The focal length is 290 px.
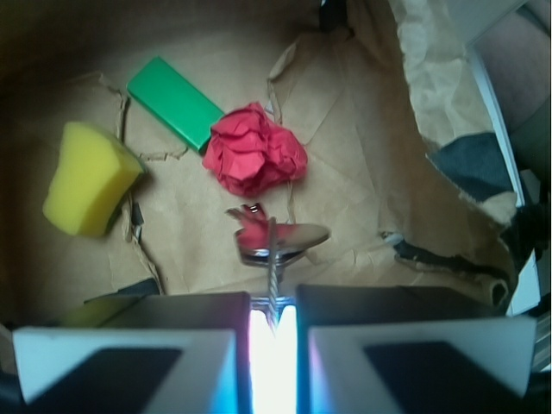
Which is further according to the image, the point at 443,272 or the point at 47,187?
the point at 47,187

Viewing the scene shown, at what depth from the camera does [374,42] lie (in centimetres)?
16.1

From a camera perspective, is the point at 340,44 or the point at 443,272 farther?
the point at 340,44

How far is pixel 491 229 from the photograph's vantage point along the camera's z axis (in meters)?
0.080

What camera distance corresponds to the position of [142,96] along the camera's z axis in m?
0.171

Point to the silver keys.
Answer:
(275, 240)

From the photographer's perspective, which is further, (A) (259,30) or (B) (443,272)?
(A) (259,30)

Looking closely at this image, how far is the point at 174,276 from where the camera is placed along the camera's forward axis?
17.8 cm

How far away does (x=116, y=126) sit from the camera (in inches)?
7.08

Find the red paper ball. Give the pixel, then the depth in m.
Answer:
(257,156), 0.141 m

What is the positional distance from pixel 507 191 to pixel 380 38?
11.8cm

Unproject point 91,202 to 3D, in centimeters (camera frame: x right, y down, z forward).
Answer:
(-8.8, -0.4, 14.3)

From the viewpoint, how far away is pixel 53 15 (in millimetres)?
151

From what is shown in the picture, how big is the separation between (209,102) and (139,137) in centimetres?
5.2

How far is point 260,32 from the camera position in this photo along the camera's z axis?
7.57 inches

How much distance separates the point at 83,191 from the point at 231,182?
0.076 meters

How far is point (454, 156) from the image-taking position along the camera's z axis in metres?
0.089

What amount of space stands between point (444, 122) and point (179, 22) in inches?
6.90

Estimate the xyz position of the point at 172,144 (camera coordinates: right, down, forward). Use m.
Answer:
(-0.059, -0.043, 0.185)
